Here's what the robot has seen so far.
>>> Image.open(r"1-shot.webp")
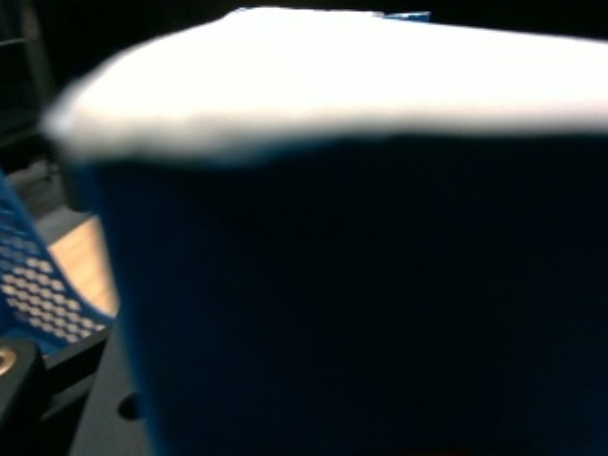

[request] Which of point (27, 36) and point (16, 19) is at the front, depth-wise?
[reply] point (27, 36)
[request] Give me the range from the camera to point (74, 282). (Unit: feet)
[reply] 1.6 ft
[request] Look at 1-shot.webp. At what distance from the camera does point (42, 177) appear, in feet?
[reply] 6.9 ft
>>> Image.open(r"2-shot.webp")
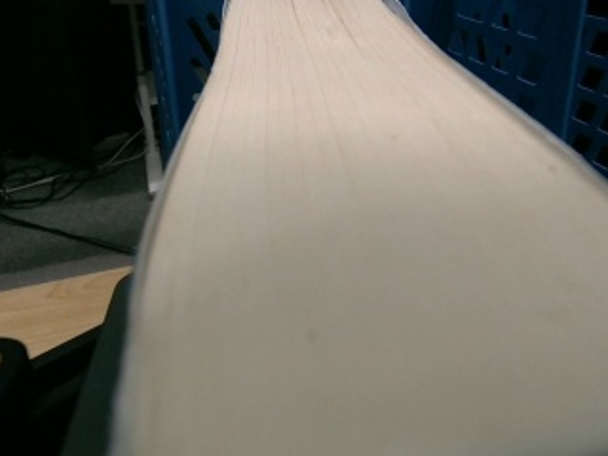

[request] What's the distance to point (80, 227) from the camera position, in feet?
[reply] 4.8 ft
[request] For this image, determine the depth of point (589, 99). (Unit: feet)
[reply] 0.8 ft
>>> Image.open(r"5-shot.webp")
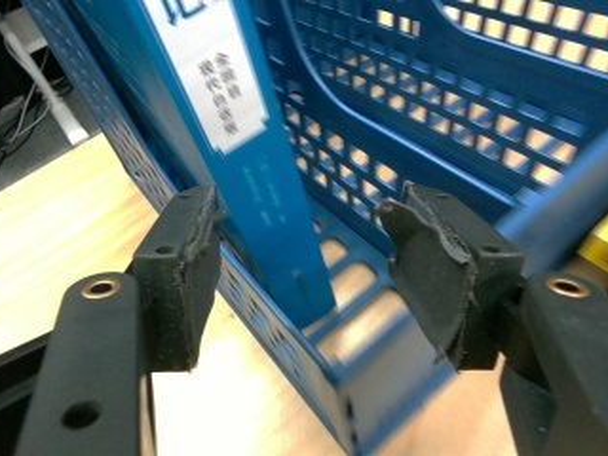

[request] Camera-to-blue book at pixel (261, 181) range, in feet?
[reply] 0.4 ft
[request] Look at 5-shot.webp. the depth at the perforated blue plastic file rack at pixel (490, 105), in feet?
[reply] 0.7 ft
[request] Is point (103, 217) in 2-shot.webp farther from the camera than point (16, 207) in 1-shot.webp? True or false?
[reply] true
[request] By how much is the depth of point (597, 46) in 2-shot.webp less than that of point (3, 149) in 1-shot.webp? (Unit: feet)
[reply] 4.4 ft
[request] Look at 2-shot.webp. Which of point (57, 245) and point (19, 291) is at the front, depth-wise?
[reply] point (19, 291)
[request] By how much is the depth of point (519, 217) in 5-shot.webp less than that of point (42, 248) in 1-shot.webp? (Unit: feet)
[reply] 0.6 ft
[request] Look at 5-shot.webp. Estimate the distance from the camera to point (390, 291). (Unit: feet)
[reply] 0.8 ft
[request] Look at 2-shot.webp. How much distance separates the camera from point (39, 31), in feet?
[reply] 4.2 ft
